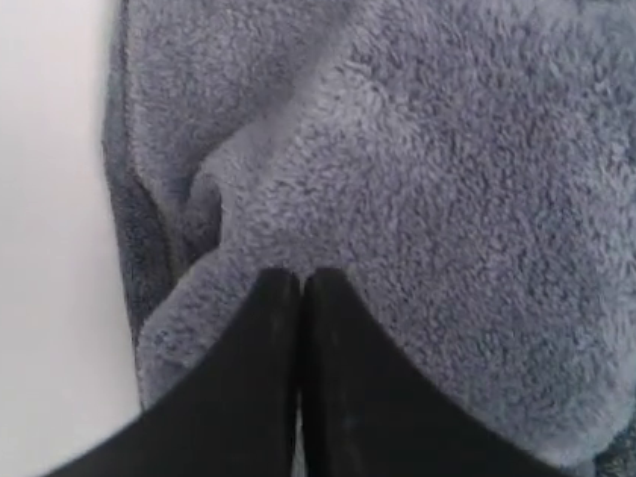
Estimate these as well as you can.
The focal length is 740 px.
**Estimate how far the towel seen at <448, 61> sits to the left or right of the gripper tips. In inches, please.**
1.3 inches right

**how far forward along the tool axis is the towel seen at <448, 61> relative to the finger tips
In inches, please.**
2.5 inches

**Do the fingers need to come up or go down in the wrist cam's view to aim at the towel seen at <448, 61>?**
up

